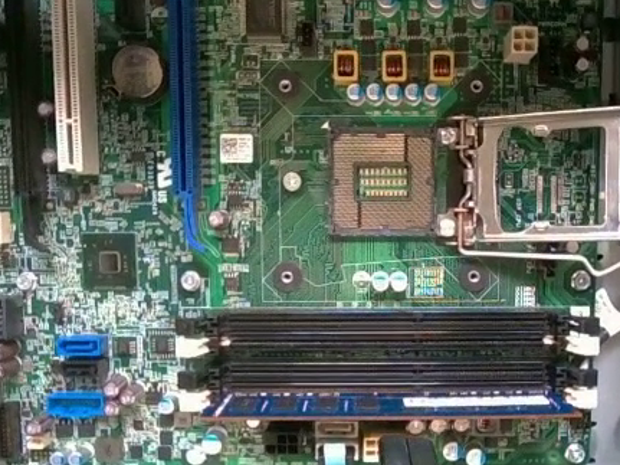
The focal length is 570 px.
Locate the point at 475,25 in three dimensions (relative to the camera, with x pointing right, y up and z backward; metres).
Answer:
(0.064, 0.080, -0.221)

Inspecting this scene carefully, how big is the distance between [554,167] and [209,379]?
0.519ft

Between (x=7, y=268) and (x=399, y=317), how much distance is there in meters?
0.159

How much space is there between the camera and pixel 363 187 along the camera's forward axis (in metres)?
0.225

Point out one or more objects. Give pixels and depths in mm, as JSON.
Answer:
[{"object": "ram", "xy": [393, 403], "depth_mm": 203}, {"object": "empty processor socket", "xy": [393, 179], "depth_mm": 224}]

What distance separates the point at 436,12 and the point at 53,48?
0.143 m

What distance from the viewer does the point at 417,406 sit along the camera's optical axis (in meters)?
0.198

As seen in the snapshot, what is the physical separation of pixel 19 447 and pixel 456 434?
0.587 ft

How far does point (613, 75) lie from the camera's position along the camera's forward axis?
0.223 meters

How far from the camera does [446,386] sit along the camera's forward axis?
217 mm

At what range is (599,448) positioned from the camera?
227 millimetres

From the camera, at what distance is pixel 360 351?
0.731 feet

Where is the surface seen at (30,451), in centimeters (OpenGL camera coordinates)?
(-11.6, -9.1, -24.0)

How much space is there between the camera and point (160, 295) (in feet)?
0.770

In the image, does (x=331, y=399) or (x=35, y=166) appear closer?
(x=331, y=399)

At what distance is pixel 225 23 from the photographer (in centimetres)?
23.1

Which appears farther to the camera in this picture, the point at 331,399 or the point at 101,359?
the point at 101,359
